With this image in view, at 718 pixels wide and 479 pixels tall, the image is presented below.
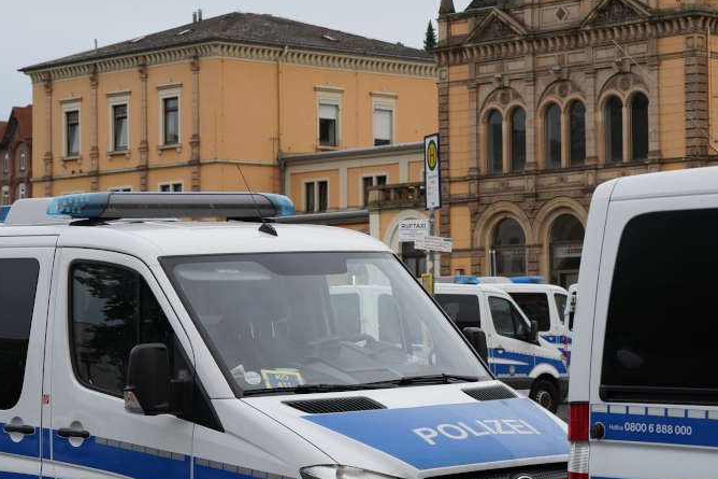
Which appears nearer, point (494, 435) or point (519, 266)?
point (494, 435)

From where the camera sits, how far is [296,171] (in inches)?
2996

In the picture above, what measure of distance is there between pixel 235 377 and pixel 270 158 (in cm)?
6973

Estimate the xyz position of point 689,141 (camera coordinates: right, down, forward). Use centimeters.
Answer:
(1177, -348, 5562)

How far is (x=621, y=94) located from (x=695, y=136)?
3855 millimetres

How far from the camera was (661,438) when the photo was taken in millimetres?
5614

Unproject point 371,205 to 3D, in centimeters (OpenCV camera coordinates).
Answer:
(52, -146, 6613)

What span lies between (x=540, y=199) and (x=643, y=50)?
7075 millimetres

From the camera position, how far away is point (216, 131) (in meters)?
74.2

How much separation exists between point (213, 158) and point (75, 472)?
221ft

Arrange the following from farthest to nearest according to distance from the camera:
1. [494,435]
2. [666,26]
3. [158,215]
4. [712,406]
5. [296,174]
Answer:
[296,174] → [666,26] → [158,215] → [494,435] → [712,406]

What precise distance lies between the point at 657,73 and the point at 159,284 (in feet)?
169

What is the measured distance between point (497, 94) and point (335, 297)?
5558 cm

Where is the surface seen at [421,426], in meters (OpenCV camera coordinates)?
(0.26, 0.78, 6.53)

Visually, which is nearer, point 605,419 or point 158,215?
point 605,419

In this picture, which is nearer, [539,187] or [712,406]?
[712,406]

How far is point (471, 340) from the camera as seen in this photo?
807 centimetres

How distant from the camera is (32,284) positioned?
25.0 feet

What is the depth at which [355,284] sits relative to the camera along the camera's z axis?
25.6 feet

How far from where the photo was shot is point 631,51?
57.4 m

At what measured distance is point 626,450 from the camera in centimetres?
571

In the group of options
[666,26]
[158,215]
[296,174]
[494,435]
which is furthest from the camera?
[296,174]

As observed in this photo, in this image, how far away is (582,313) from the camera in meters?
5.91
